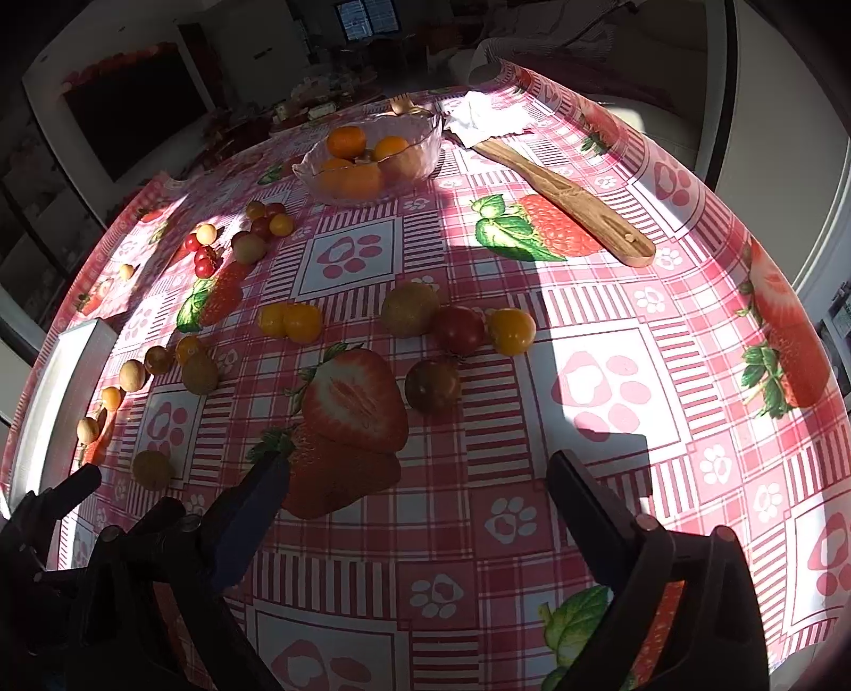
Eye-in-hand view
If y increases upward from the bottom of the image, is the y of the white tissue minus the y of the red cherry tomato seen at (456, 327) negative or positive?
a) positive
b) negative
a) positive

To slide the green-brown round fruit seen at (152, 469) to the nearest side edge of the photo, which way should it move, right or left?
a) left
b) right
a) left

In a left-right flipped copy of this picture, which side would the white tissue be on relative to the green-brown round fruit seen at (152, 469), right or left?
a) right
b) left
b) left

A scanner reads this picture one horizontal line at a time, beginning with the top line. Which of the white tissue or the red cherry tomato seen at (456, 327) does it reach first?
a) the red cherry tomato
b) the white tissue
b) the white tissue

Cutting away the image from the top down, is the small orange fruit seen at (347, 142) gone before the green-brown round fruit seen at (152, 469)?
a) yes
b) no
a) yes

